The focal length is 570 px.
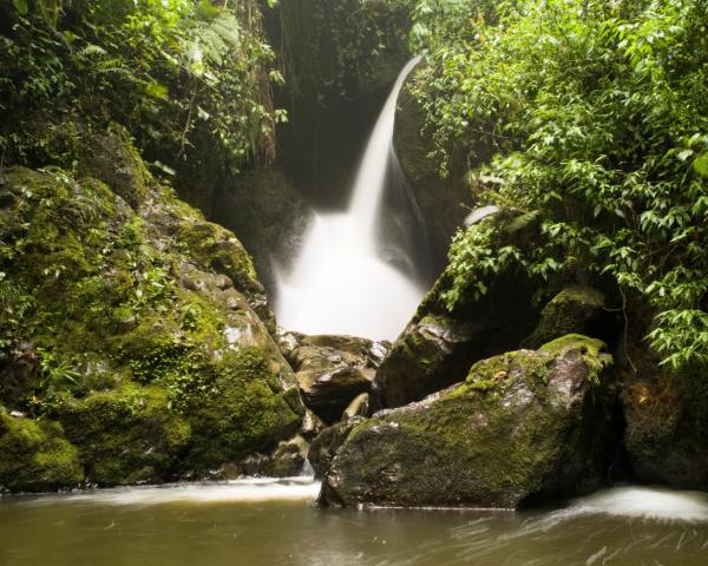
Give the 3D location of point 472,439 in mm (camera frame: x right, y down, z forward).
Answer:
(980, 1292, 4668)

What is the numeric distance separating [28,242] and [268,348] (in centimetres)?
304

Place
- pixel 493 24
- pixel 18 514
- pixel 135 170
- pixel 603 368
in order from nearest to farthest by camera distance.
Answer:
1. pixel 18 514
2. pixel 603 368
3. pixel 135 170
4. pixel 493 24

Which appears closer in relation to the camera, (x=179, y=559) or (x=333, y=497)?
(x=179, y=559)

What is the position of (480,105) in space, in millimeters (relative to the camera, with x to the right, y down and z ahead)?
(2071, -2900, 9227)

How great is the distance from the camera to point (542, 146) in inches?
249

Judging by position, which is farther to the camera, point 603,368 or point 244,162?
point 244,162

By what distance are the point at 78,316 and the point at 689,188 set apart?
20.5 ft

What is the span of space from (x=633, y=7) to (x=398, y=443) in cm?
558

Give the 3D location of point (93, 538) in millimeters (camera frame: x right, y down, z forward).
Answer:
(-1674, 1643, 3635)

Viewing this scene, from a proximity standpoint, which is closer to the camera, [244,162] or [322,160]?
[244,162]

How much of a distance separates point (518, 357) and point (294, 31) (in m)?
12.3

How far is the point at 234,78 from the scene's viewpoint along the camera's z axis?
1074 centimetres

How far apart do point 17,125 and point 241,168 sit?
19.9ft

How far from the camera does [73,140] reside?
7.98 m

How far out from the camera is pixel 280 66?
14.0 metres

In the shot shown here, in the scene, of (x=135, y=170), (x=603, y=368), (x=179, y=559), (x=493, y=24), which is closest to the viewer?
(x=179, y=559)

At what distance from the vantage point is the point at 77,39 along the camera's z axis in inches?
341

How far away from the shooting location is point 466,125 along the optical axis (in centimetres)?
976

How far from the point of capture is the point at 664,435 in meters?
4.92

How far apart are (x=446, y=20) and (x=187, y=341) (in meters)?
8.14

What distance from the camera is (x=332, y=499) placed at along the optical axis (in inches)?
184

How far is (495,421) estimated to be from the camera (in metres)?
4.71
